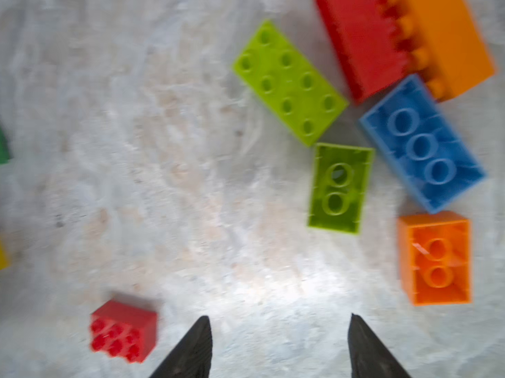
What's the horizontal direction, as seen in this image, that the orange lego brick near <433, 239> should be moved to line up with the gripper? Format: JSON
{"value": "left"}

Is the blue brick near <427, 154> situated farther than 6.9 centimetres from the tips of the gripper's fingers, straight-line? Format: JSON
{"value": true}

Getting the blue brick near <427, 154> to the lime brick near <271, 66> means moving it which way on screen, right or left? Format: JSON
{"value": "left"}

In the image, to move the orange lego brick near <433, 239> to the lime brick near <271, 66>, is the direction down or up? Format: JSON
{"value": "up"}

